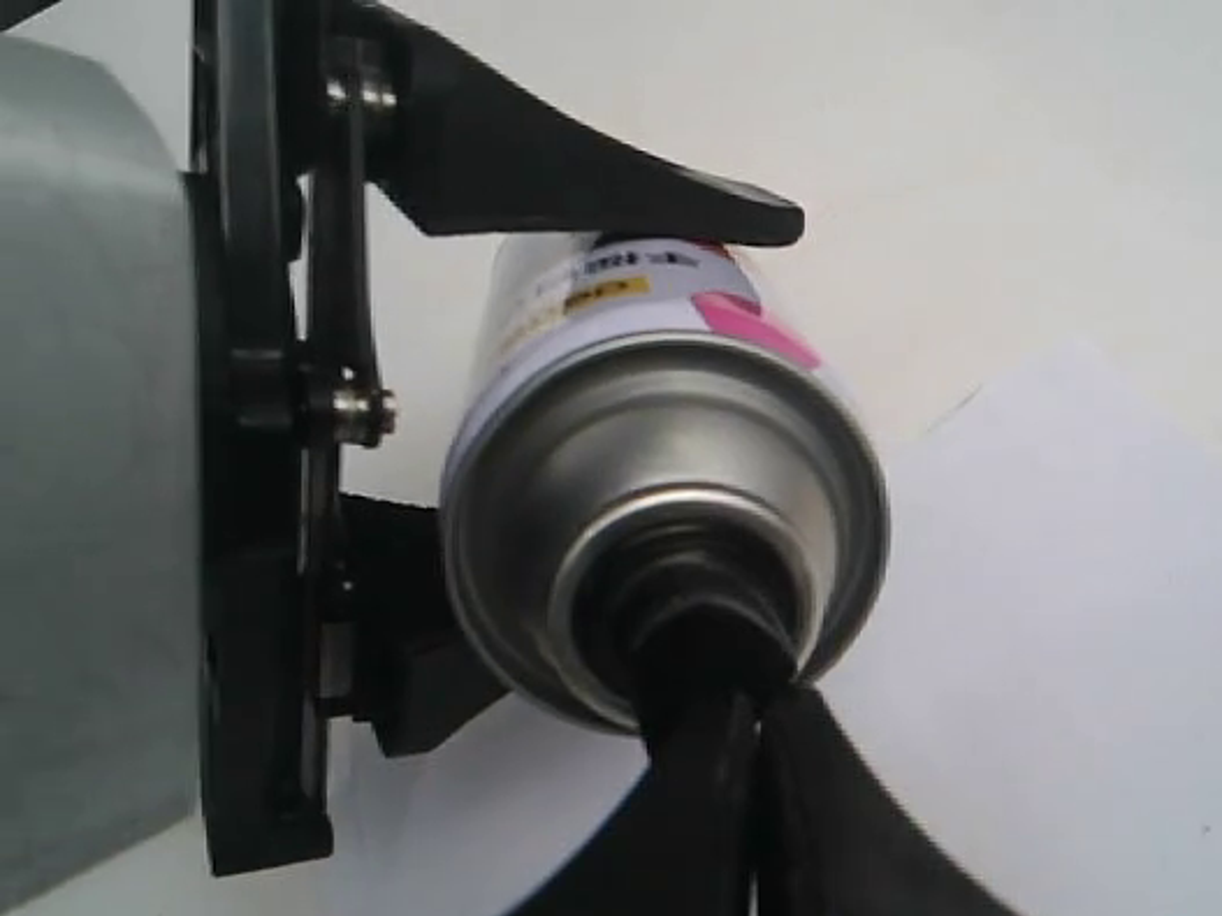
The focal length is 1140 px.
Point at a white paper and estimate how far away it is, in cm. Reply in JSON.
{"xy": [1121, 696], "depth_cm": 23.2}
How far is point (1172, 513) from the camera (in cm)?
25.3
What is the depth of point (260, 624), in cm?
14.4
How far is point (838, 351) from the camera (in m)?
0.312
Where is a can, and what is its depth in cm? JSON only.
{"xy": [645, 400], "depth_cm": 13.3}
